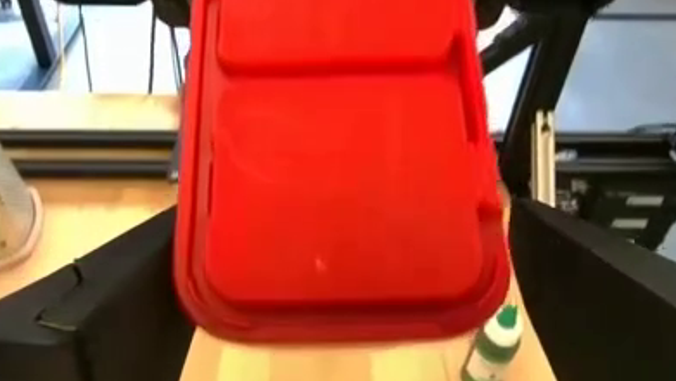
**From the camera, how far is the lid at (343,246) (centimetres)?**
7.7 cm

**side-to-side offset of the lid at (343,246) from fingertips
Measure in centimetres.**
Left: 0.5 cm

